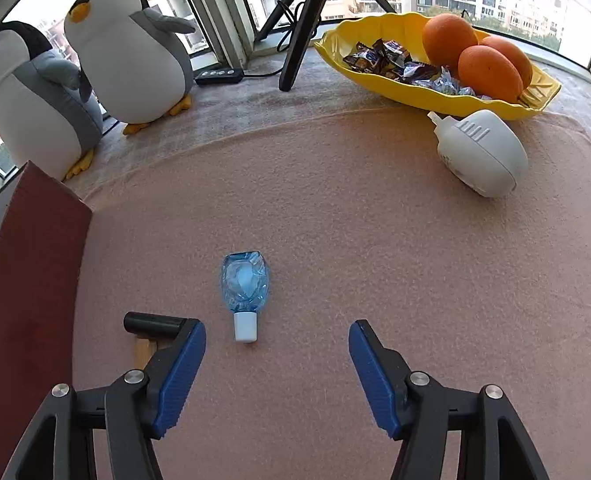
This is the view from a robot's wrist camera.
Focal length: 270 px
Let me check the distance from the bottle at (246, 288) to the black cylinder at (154, 323). In cm, please. Answer: 7cm
What's the camera depth reading for the black cylinder at (154, 323)? In cm, please. Answer: 16cm
What's the range from the camera to pixel (263, 287)? In cm, please. Answer: 16cm
Q: distance between pixel (263, 287) and pixel (336, 229)? In cm, please. Answer: 6cm
Of the two, the bottle at (246, 288) and pixel (404, 110), which one is farther back? Answer: pixel (404, 110)
How far is pixel (404, 110) to pixel (363, 473)? In cm, please. Answer: 29cm
How far is pixel (336, 229) from where the picture was taken? In cm, please. Answer: 18cm
depth of pixel (363, 473)
In cm, please. Answer: 11cm
